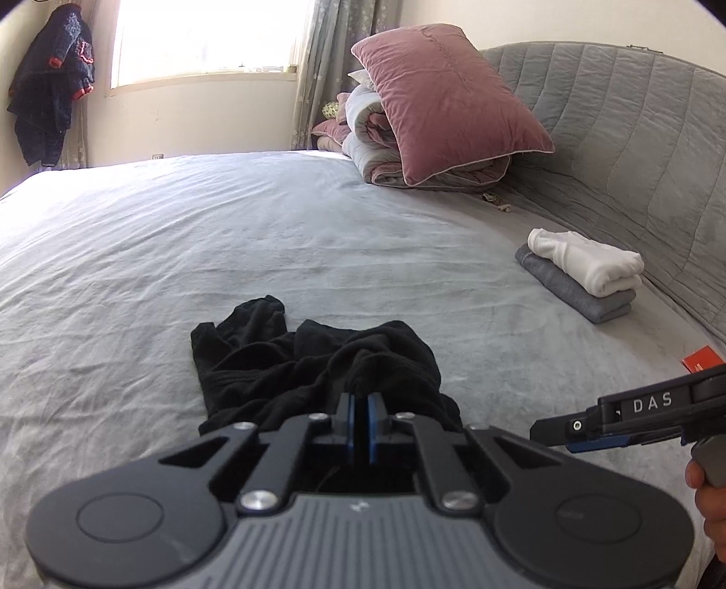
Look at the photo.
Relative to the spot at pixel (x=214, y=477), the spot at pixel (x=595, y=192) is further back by 68.6 centimeters.
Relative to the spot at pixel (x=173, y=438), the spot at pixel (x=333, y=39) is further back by 168.0 centimeters.
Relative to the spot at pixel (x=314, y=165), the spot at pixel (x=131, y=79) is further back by 55.5 centimeters.
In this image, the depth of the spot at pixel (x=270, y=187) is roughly 83.1 centimeters.
